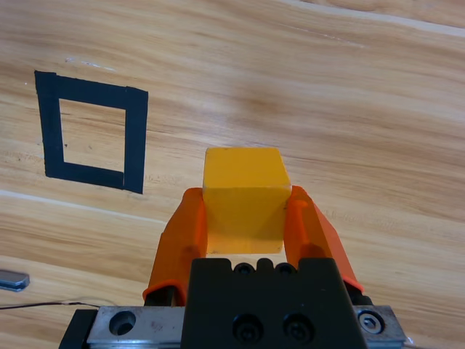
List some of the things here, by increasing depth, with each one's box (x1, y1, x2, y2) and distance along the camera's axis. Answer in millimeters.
1. gray metal object: [87, 306, 406, 349], 76 mm
2. black tape square: [35, 71, 148, 193], 252 mm

